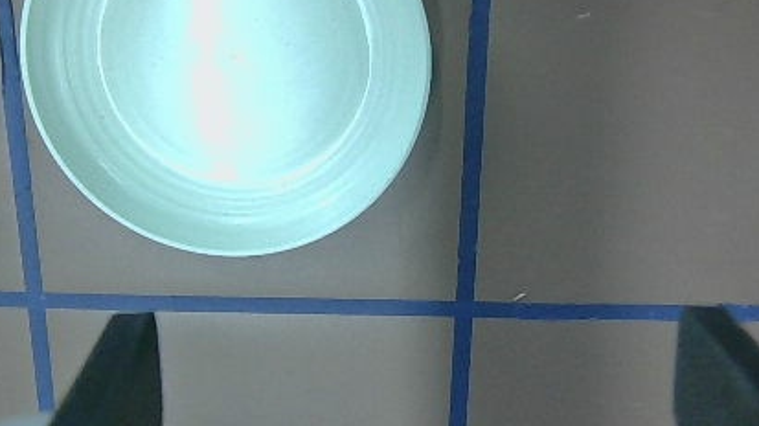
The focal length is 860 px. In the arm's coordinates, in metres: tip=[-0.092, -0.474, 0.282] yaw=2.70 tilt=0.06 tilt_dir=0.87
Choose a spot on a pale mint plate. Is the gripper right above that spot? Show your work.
Pale mint plate: pixel (226, 37)
Going straight down, the gripper lands at: (399, 52)
Offset right in the image ≈ -0.085 m
Offset up in the image ≈ 0.007 m
Image right, in the arm's axes = (cos(yaw), sin(yaw)) = (cos(2.70), sin(2.70)) = (-0.904, 0.427)
Image up, in the arm's axes = (-sin(yaw), cos(yaw)) = (-0.427, -0.904)
Move = offset right × image right + offset up × image up = -0.085 × (-0.904, 0.427) + 0.007 × (-0.427, -0.904) = (0.074, -0.043) m
Target = tip + move = (-0.092, -0.474) + (0.074, -0.043) = (-0.018, -0.517) m
Distance to move = √(0.074² + (-0.043)²) = 0.086 m
Lined up (within 0.02 m)? 0.086 ≥ 0.02, so no
